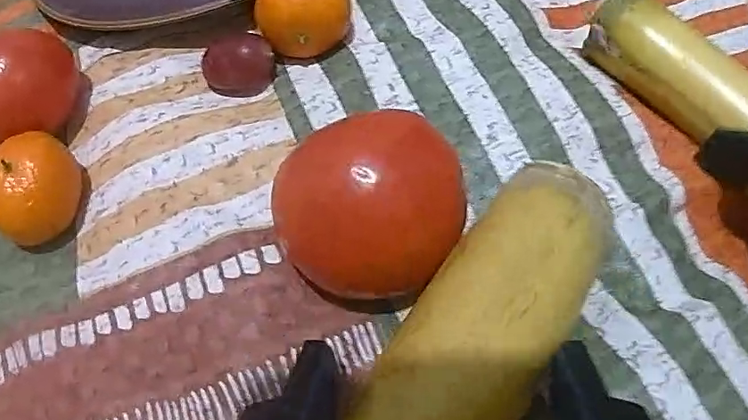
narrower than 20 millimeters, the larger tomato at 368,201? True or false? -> False
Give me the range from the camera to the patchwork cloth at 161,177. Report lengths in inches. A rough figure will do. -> About 6 inches
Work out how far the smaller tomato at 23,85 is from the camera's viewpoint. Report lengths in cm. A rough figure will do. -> About 14 centimeters
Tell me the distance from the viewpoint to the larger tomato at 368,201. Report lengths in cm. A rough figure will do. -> About 12 centimeters
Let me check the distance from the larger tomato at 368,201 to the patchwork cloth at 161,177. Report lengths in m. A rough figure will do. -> About 0.08 meters
